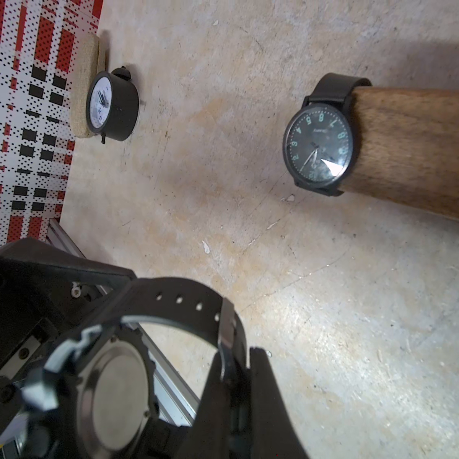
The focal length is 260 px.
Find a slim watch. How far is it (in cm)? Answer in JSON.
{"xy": [320, 147], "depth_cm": 13.6}
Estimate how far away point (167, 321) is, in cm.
7.3
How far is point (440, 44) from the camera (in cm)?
17.8
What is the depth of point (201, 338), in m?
0.073
